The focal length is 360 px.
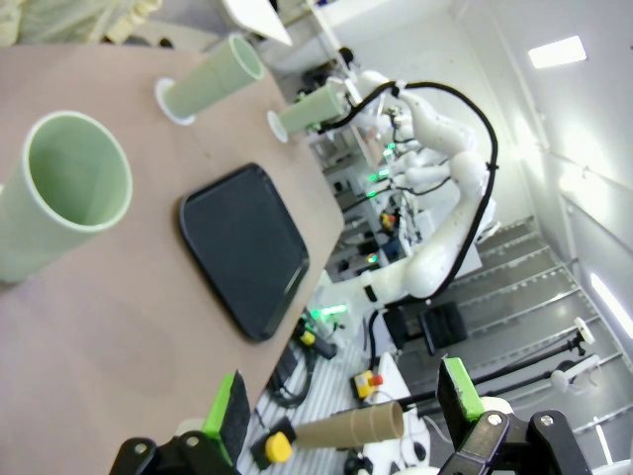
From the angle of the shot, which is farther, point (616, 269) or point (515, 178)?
point (515, 178)

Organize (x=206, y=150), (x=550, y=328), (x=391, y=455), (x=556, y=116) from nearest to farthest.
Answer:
(x=206, y=150) < (x=391, y=455) < (x=556, y=116) < (x=550, y=328)

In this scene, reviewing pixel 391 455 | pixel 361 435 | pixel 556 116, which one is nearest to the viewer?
pixel 361 435

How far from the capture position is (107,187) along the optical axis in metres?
0.235

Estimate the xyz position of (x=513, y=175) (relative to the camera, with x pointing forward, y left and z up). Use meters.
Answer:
(4.332, -2.666, 0.917)

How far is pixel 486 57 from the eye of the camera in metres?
3.846

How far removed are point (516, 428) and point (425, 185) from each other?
8.266 feet

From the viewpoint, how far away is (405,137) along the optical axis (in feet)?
7.737

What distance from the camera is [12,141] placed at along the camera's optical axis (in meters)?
0.275

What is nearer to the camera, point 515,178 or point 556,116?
point 556,116

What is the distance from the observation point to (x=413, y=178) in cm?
240.5

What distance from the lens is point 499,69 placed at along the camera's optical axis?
363.4 centimetres

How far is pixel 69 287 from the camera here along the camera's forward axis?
30.6 cm

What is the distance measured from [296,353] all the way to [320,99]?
0.684 m

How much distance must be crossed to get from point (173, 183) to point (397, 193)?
2320 millimetres

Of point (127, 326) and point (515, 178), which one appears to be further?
point (515, 178)

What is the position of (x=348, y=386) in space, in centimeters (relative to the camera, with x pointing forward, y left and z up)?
(112.8, -10.8, -46.8)

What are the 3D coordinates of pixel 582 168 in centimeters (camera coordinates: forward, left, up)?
(265.5, -245.3, 69.2)

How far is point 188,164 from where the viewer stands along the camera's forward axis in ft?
1.826

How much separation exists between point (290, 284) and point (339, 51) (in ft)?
9.996

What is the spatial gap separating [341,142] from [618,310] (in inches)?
116.24

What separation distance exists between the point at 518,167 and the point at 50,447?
16.979 feet

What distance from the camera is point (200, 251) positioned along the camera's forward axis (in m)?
0.512
